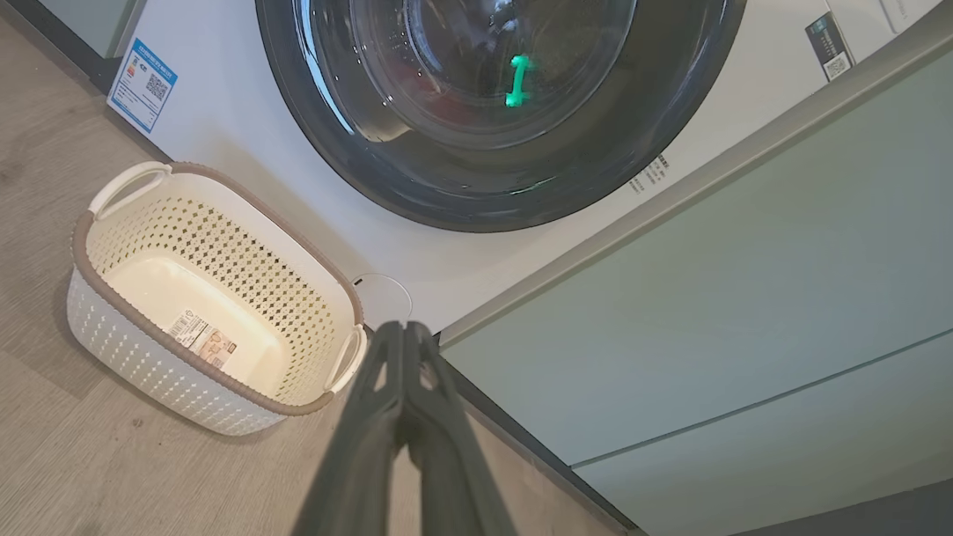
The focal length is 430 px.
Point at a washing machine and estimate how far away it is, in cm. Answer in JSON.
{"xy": [455, 118], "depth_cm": 52.1}
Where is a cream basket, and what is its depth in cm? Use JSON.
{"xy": [196, 270], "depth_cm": 58.9}
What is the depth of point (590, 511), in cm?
101.9
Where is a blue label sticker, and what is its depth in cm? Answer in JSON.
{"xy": [142, 90], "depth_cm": 58.2}
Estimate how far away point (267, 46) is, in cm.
48.3
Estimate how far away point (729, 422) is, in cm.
73.3
